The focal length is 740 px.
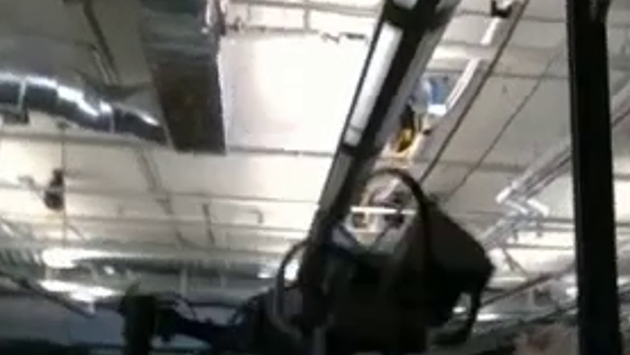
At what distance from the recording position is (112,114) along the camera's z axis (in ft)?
11.93

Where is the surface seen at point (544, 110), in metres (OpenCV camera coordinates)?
(1.187, -0.339, 3.841)

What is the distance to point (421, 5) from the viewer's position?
7.568 feet

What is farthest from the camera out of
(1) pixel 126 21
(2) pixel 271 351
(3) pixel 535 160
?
(3) pixel 535 160

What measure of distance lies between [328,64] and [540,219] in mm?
2051

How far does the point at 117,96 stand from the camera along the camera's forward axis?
362.3 centimetres

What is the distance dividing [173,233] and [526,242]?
2.49 meters

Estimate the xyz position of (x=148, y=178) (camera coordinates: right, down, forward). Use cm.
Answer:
(-106.9, 1.7, 479.5)

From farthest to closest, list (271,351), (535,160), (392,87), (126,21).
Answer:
(535,160) → (126,21) → (392,87) → (271,351)

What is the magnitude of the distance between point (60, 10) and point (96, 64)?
386 millimetres

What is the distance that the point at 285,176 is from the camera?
15.243ft

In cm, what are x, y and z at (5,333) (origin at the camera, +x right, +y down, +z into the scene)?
(-198.1, 100.1, 465.5)

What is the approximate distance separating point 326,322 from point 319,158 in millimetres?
3979

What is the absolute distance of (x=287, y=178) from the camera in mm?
4688

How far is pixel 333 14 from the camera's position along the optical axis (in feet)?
10.51

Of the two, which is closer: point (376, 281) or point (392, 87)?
point (376, 281)

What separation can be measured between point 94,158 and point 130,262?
3.002 ft

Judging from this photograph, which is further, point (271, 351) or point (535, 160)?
point (535, 160)

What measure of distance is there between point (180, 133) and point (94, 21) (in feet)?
2.11

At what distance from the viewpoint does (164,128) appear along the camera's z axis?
3.67 m

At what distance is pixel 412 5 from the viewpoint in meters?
2.32

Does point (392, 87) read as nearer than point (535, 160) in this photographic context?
Yes

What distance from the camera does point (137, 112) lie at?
3657mm
